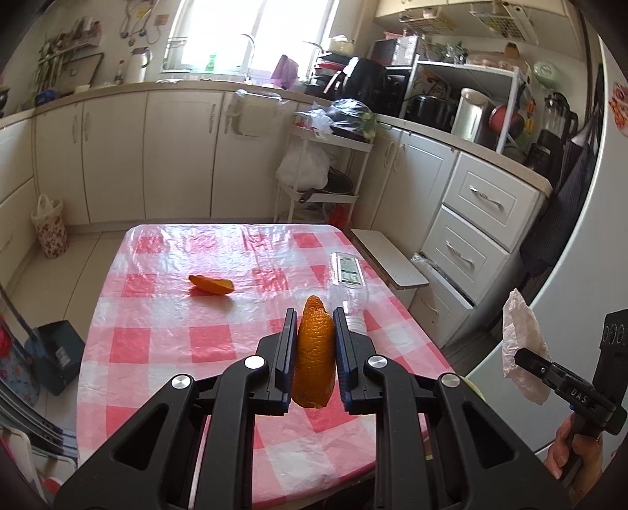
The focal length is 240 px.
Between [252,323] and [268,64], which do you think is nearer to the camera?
[252,323]

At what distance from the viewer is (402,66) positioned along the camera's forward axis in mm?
1013

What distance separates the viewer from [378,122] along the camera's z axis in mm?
1044

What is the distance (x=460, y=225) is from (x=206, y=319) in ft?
2.665

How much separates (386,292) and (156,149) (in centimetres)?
111.8

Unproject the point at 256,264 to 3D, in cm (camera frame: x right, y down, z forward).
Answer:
(-9.8, 1.8, 41.7)

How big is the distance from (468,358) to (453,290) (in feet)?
1.364

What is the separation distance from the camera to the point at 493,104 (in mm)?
687

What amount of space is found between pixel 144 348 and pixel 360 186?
118.2 cm

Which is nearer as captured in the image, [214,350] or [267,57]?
[214,350]

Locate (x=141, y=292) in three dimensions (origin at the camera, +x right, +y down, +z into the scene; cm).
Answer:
(-25.2, 5.7, 28.8)

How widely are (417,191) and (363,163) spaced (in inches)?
13.14

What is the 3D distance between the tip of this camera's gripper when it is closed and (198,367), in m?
0.188

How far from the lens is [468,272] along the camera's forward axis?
705 mm

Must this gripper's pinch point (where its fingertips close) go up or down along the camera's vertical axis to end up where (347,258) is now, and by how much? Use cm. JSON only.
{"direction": "up", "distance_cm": 2.7}

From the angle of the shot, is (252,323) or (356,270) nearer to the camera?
(252,323)

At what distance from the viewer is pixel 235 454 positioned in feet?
0.129

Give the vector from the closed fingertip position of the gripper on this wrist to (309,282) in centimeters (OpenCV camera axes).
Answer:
(-0.5, 1.3, 28.1)

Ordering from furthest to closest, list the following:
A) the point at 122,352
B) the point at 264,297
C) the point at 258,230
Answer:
the point at 258,230, the point at 264,297, the point at 122,352

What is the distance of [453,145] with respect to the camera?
0.707 m

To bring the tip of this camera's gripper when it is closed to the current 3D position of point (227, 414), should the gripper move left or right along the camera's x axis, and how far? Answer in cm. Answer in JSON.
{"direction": "left", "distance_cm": 2.3}

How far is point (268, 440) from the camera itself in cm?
18.1

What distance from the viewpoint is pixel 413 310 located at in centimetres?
89.6

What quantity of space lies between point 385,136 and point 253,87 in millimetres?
656

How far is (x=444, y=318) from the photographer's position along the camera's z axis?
0.761m

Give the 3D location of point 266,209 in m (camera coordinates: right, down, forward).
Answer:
(-0.247, -0.241, 1.277)

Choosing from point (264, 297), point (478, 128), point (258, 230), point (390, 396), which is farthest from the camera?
point (478, 128)
